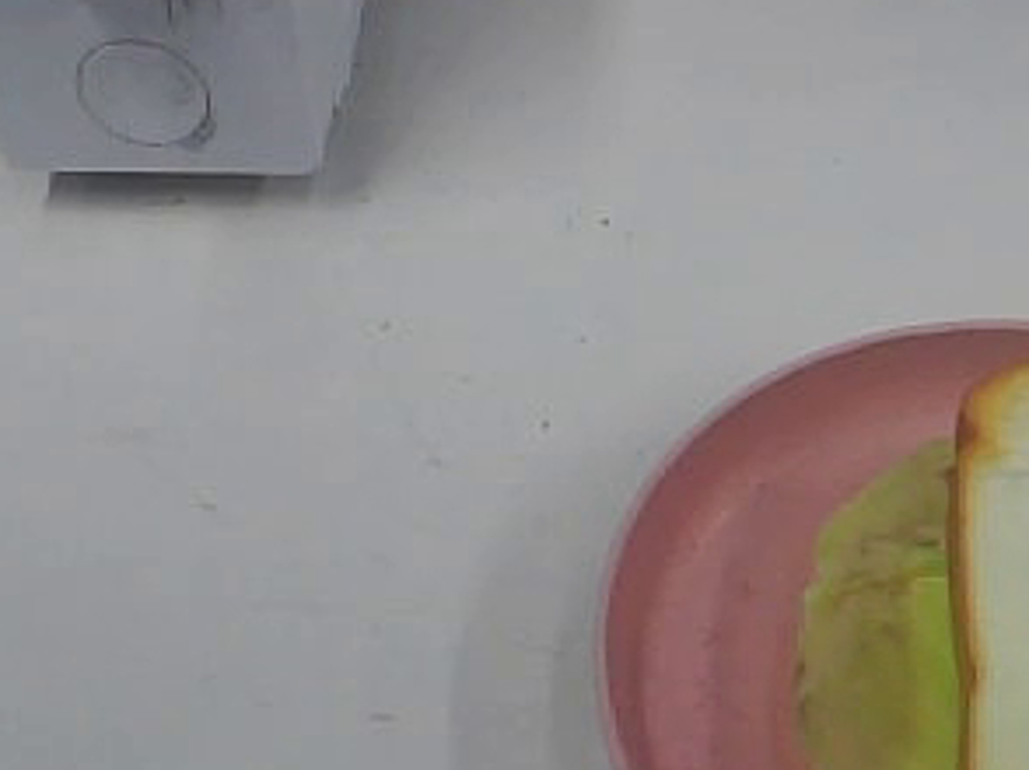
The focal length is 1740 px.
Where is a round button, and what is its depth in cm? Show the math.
Location: (141, 92)
Endpoints: (78, 94), (208, 94)
Apparent size = 208 - 78 = 130 px
Physical size ≈ 3.6 cm
Distance = focal length * physical size / apparent size = 1740 * 3.6 / 130 = 48.2 cm
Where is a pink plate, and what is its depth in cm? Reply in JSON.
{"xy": [719, 540], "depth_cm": 44.2}
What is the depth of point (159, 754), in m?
0.41
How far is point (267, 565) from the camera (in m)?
0.45
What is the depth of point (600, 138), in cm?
55.7
